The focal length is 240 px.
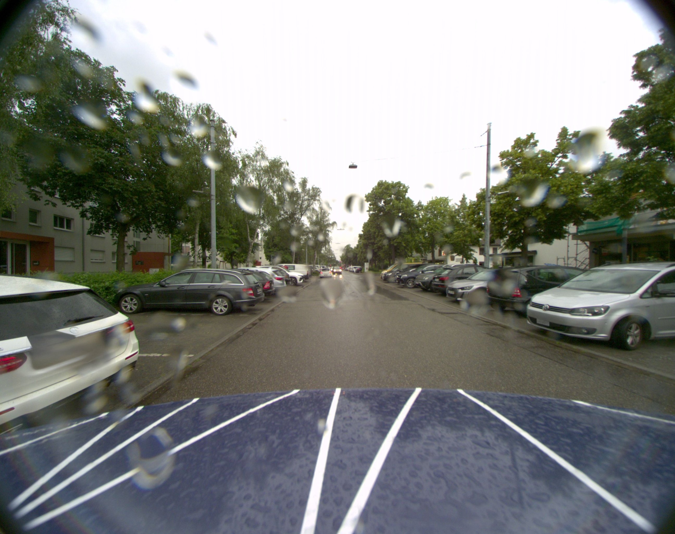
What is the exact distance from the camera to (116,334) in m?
2.84

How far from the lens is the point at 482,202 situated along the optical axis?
19.9 metres

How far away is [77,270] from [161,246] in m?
11.8

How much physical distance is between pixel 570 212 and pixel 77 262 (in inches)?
1577

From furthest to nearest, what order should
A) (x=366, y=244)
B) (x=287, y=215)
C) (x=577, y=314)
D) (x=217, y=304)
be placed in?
1. (x=366, y=244)
2. (x=287, y=215)
3. (x=217, y=304)
4. (x=577, y=314)

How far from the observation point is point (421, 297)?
13.1 meters

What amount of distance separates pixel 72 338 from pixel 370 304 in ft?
30.0

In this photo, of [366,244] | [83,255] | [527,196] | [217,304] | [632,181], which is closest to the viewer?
[217,304]

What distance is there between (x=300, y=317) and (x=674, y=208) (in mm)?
18100

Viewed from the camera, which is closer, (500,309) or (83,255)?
(500,309)

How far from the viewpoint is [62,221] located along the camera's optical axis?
2058 centimetres

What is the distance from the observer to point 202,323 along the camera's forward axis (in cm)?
700

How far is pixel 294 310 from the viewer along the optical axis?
9.28 m

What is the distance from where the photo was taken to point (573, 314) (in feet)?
15.6

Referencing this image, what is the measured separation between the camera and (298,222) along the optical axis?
119 ft

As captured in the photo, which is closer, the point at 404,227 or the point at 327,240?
the point at 404,227

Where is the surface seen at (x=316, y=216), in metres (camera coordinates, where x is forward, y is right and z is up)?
(44.41, -4.24, 10.03)

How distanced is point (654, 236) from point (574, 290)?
1748 centimetres

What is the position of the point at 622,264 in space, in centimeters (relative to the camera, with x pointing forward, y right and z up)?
(1722, 2059, 41)

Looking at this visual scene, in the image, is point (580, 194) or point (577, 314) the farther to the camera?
point (580, 194)

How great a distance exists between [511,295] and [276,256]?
69.1 metres

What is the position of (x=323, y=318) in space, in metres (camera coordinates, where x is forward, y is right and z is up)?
(7.81, -0.52, -1.60)

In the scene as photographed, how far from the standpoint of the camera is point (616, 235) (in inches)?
637
